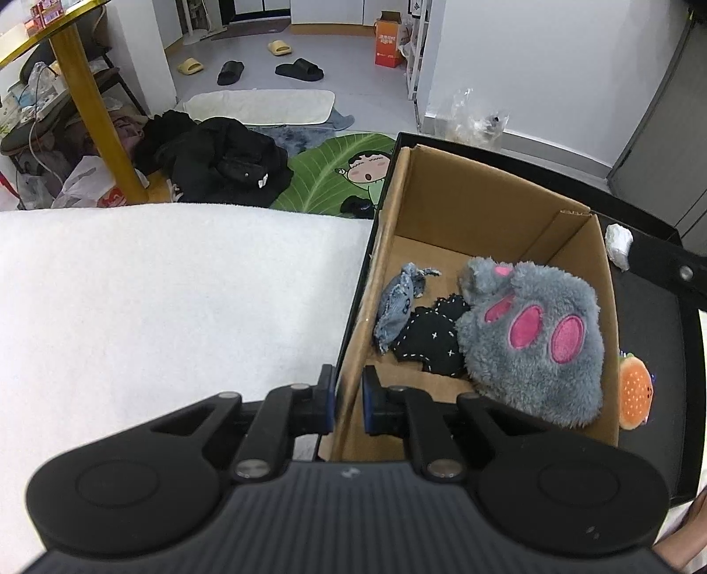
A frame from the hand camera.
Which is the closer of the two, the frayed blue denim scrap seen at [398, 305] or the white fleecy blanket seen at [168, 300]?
The frayed blue denim scrap
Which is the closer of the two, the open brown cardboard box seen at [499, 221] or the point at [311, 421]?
The point at [311, 421]
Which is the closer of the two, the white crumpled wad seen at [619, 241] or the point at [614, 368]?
The point at [614, 368]
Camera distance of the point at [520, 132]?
Around 977 mm
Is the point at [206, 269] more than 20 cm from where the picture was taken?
Yes
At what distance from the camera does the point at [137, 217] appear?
Around 280 mm
